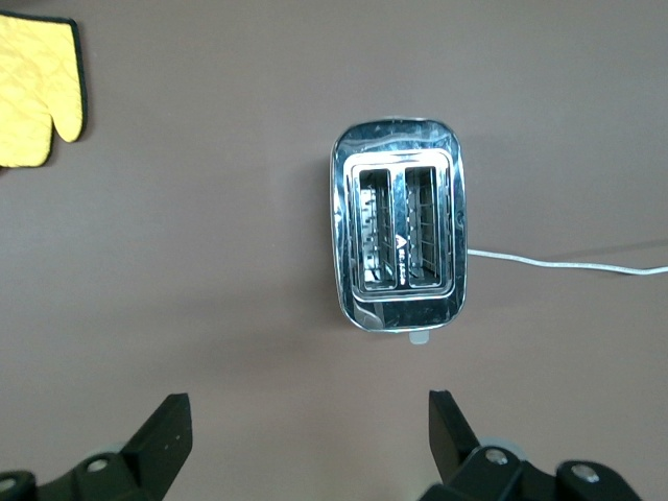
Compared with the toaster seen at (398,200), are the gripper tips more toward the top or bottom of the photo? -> The gripper tips are nearer the bottom of the photo than the toaster seen at (398,200).
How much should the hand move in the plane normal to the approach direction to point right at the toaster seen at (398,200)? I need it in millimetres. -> The sideways and vertical offset from the gripper's axis to the toaster seen at (398,200) is 84 mm right and 83 mm up.
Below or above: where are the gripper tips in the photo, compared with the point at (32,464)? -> In the photo, the gripper tips are above the point at (32,464).
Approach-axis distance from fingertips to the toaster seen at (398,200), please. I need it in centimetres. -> The toaster seen at (398,200) lies ahead of the gripper tips, along the gripper axis, by 30.8 cm.
